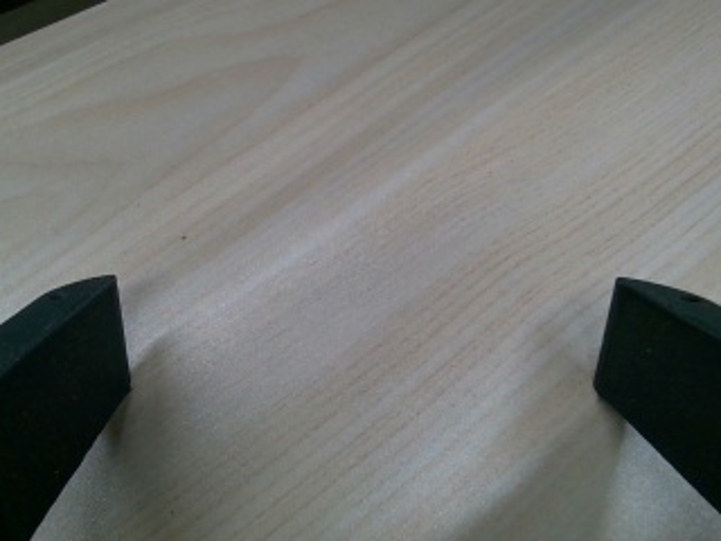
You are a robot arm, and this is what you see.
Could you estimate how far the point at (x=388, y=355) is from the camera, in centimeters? ~15.7 centimeters
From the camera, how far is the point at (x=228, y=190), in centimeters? ~18.2 centimeters
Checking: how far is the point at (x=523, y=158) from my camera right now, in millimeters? ~199 millimeters
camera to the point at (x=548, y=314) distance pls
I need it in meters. ~0.167 meters
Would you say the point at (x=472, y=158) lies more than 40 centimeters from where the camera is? no
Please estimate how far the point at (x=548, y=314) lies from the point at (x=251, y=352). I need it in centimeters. ~9.8 centimeters
